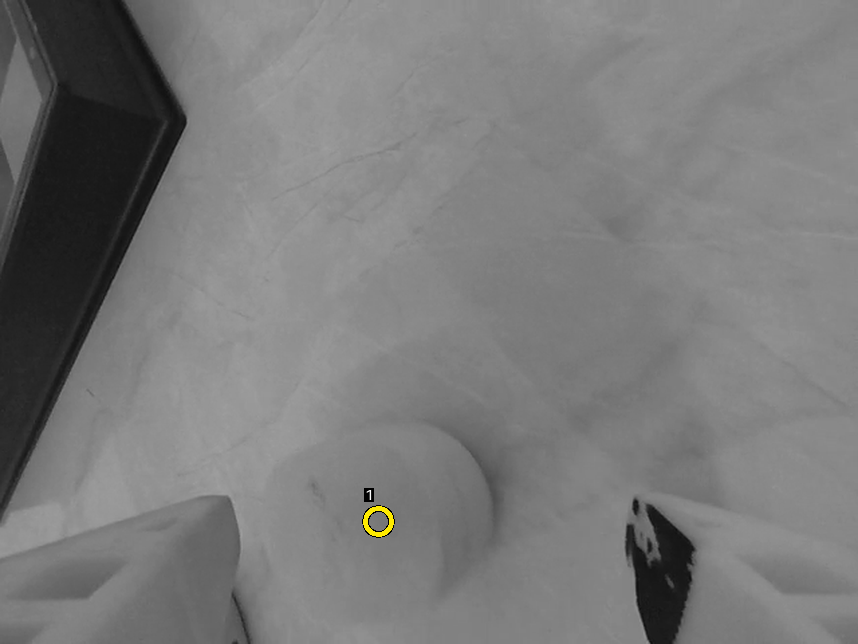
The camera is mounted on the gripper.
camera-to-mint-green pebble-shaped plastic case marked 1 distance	106 mm
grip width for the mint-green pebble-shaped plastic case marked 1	38 mm
